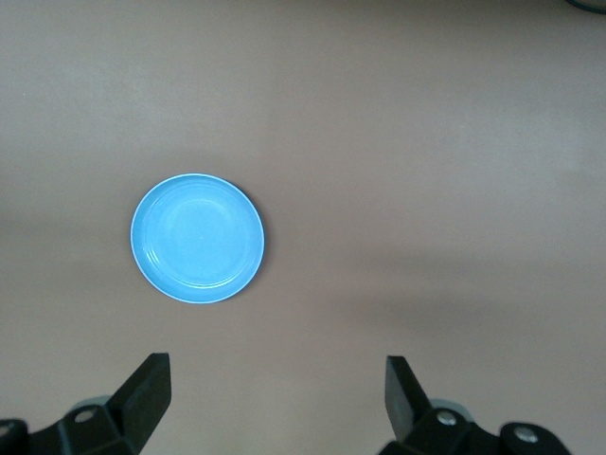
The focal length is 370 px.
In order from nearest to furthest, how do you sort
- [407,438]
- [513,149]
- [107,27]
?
[407,438]
[107,27]
[513,149]

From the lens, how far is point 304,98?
54.4 centimetres

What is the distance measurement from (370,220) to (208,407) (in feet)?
1.366

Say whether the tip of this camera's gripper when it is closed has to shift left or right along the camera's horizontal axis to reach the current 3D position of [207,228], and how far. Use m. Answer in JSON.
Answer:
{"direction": "left", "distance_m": 0.139}

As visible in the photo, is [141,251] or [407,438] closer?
[407,438]

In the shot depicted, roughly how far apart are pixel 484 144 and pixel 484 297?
0.811ft

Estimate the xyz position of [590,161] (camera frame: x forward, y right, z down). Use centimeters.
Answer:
(57.4, 45.1, -10.6)

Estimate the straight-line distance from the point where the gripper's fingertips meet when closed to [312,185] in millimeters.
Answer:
422

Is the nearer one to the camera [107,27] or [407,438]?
[407,438]

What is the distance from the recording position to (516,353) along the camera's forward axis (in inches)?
24.36

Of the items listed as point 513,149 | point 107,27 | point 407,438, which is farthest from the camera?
point 513,149

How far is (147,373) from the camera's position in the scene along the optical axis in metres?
0.129

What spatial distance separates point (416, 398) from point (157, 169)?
0.529 m

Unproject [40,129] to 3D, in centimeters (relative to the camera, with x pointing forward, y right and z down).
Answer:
(53.9, -39.4, -14.8)

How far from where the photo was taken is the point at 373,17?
529 millimetres

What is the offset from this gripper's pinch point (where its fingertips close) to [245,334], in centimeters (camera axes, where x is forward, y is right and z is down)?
(43.7, -8.7, 11.3)

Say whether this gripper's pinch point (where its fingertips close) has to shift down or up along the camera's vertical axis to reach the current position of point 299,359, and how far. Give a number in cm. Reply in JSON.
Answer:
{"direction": "down", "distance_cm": 15.8}

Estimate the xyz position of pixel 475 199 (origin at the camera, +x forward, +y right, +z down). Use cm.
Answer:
(57.7, 27.0, -4.7)

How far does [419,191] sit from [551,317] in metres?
0.316

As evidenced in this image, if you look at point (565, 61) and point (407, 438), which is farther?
point (565, 61)

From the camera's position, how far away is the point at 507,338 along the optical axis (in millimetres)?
615

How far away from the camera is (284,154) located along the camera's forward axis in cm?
55.7

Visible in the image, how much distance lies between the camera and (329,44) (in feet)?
1.750

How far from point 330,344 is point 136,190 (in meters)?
0.395

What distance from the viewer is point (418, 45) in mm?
538

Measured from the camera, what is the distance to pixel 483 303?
0.604 metres

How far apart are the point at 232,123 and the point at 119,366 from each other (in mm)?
437
